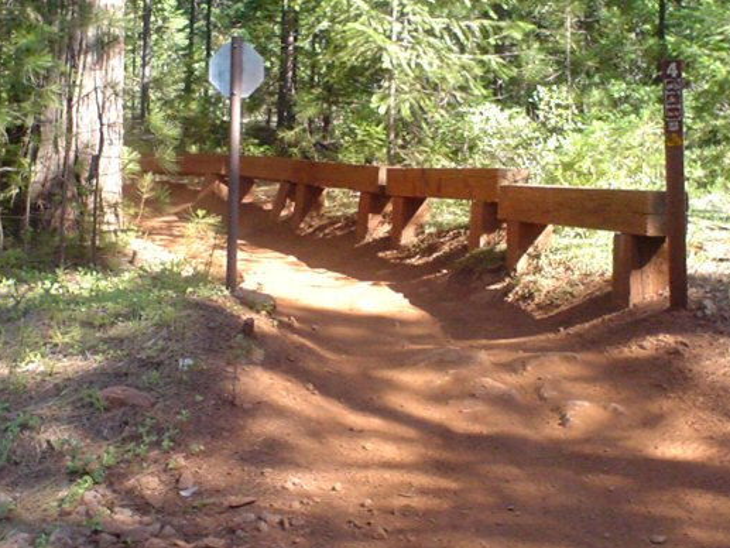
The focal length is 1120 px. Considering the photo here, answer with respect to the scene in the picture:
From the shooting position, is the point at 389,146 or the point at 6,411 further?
the point at 389,146

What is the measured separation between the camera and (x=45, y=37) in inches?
365

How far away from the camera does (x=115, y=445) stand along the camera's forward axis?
615cm

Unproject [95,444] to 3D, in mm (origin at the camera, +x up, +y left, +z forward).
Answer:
(-941, 1494, 6148)

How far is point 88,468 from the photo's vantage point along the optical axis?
5.91m

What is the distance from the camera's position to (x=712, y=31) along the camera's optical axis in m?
17.6

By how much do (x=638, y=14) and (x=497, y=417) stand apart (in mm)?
18738

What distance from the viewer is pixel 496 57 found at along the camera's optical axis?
61.8ft

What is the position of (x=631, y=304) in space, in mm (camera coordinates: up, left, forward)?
(-229, -2071, 8886)

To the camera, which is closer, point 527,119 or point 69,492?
point 69,492

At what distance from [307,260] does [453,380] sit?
21.8 feet

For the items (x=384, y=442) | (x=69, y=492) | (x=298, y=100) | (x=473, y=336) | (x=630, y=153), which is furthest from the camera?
(x=298, y=100)

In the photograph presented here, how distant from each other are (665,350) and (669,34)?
1561 centimetres

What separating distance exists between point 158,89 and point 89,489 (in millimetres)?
29344

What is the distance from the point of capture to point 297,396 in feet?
23.2

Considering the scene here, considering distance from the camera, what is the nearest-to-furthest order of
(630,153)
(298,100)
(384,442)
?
(384,442) → (630,153) → (298,100)

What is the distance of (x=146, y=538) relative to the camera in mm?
5357

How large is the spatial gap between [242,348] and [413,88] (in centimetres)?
977

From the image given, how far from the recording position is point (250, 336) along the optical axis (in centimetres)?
769

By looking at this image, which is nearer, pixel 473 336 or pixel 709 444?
pixel 709 444

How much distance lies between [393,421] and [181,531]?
6.61 ft

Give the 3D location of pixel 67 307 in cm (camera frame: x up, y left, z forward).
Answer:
(-24, 219, 808)

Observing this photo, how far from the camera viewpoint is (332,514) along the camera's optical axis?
5.74m
